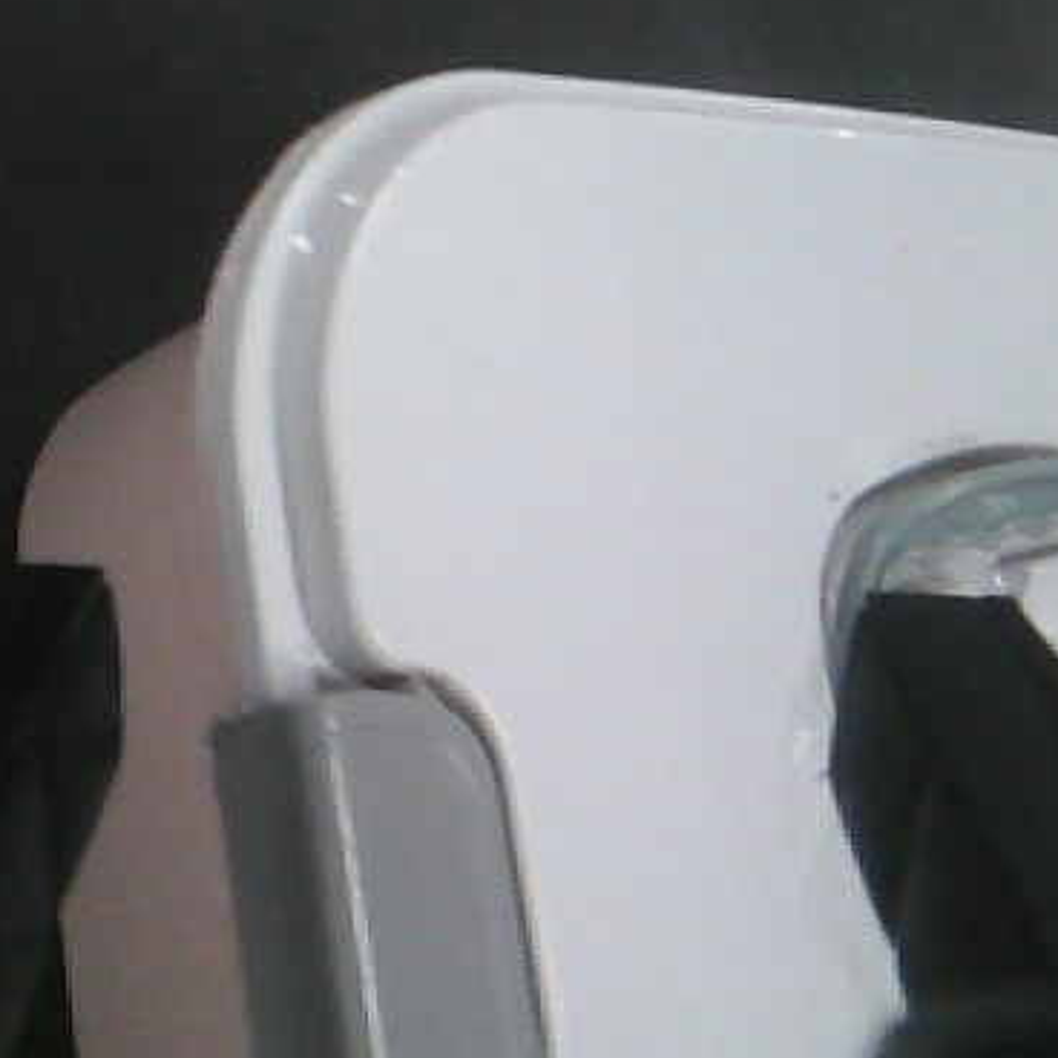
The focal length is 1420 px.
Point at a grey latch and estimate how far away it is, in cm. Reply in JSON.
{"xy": [380, 895], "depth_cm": 17.3}
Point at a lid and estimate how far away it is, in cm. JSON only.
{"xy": [723, 406], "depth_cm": 22.8}
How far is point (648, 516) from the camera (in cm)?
21.4
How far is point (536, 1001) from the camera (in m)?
0.19
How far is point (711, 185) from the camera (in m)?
0.24
